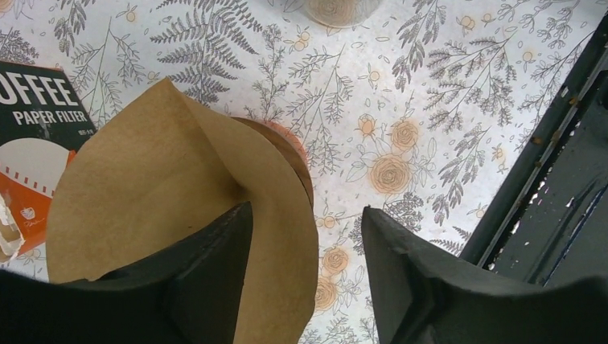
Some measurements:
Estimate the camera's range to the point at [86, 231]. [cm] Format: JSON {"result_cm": 13.4}
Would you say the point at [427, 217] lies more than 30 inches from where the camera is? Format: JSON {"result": false}
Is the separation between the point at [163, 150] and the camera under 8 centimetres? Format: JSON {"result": false}
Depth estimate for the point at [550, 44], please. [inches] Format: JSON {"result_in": 12.8}
